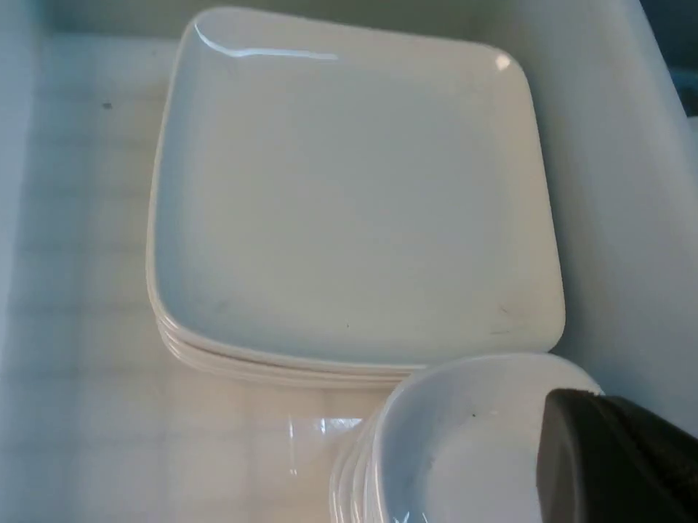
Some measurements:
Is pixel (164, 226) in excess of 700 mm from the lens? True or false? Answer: False.
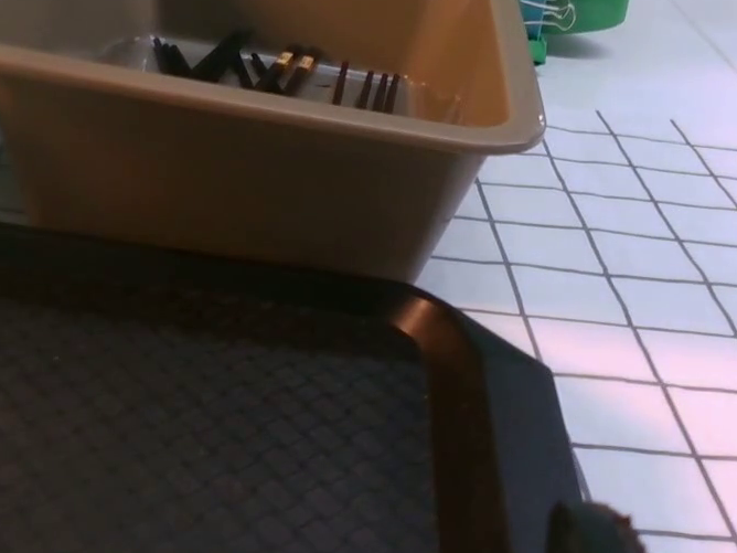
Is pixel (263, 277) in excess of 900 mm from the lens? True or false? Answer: False.
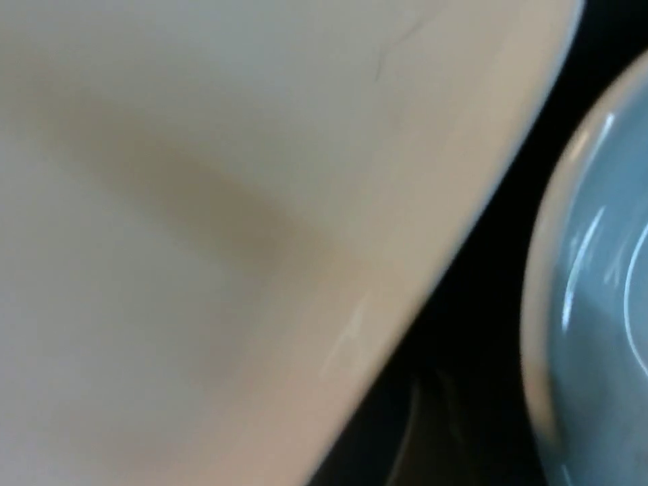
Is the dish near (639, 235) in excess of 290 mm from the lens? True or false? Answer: False.
